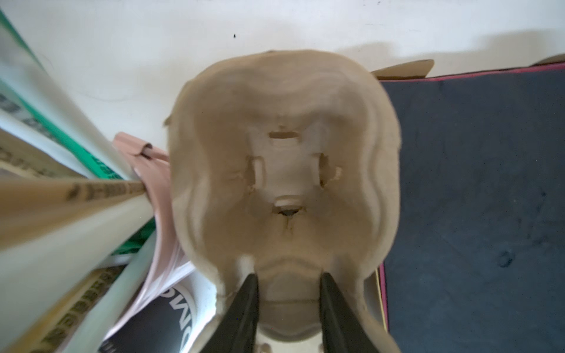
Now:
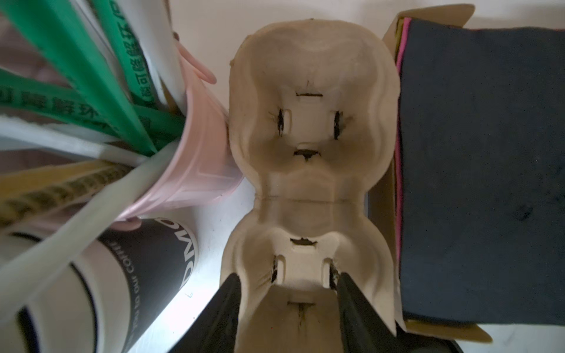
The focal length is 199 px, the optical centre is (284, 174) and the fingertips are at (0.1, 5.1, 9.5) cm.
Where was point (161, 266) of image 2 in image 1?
[155, 346]
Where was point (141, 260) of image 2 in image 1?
[133, 349]
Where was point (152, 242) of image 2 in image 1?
[146, 323]
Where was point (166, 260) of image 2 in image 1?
[160, 338]
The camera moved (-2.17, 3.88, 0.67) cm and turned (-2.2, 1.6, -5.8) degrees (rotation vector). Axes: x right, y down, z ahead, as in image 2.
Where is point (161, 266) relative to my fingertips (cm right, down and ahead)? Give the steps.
Match in image 1: (155, 346)
Lens distortion: small, but non-square pixels can throw off triangulation
Estimated depth ≈ 12.6 cm
Right of the camera ≈ -7.9 cm
Down from the camera ≈ 5.5 cm
From the fingertips = (right, down, depth) - fingertips = (-7.9, 5.5, 12.6) - (0.1, 5.1, 9.5) = (-8.0, 0.4, 3.1) cm
If I closed now, would that point be between the fingertips? no
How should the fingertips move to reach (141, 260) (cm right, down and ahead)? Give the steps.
Match in image 1: (133, 349)
Lens distortion: small, but non-square pixels can throw off triangulation
Estimated depth ≈ 11.3 cm
Right of the camera ≈ -8.2 cm
Down from the camera ≈ 4.6 cm
From the fingertips = (right, down, depth) - fingertips = (-8.2, 4.6, 11.3) - (0.1, 5.1, 9.5) = (-8.3, -0.5, 1.8) cm
If I closed now, would that point be between the fingertips? no
